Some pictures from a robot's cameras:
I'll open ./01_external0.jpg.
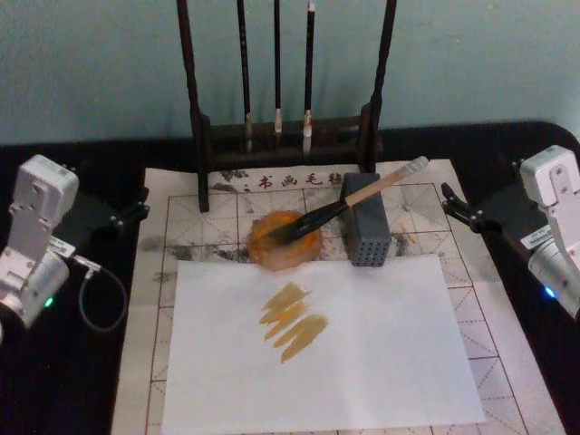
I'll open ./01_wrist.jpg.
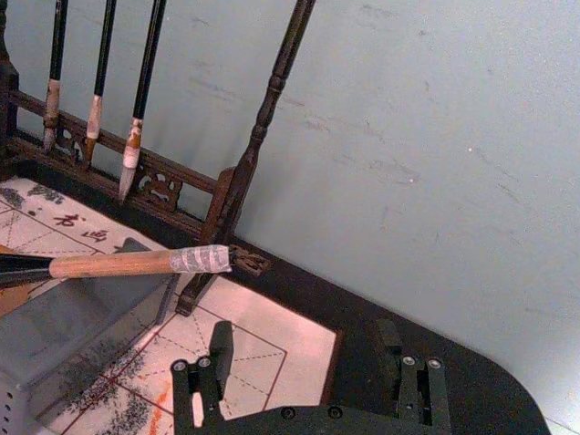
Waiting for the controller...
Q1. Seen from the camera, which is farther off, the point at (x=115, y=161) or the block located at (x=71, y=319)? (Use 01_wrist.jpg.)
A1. the point at (x=115, y=161)

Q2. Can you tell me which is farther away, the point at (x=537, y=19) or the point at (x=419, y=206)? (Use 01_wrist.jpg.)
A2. the point at (x=419, y=206)

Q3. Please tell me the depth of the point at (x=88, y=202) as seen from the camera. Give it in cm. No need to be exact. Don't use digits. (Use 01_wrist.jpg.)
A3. forty centimetres

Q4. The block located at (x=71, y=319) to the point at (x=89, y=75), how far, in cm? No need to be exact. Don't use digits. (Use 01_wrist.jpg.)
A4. thirty-six centimetres

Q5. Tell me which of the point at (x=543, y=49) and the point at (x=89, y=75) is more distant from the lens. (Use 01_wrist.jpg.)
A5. the point at (x=89, y=75)

